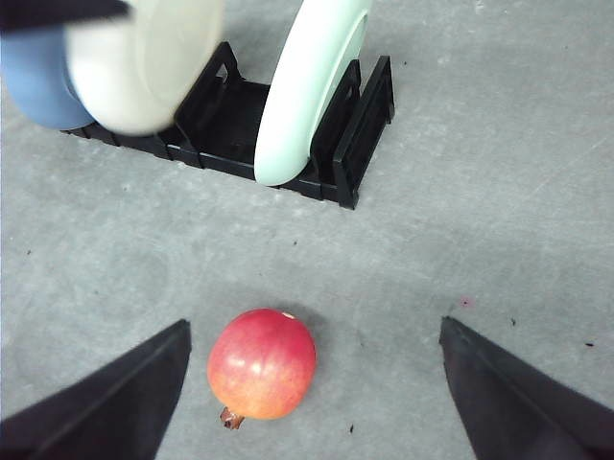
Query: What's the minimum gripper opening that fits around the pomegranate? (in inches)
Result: 3.2 inches
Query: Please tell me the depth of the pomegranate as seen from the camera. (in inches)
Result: 11.7 inches
